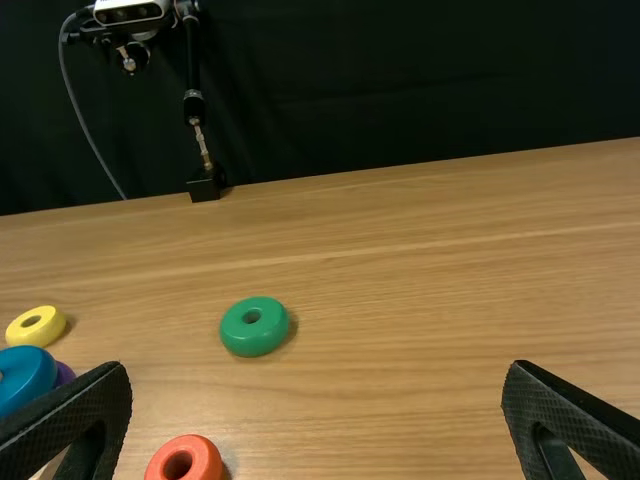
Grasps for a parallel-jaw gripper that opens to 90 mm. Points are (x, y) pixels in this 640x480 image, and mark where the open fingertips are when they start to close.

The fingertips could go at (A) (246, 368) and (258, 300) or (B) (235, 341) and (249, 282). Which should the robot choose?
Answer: A

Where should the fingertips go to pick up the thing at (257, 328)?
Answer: [[210, 347], [300, 316]]

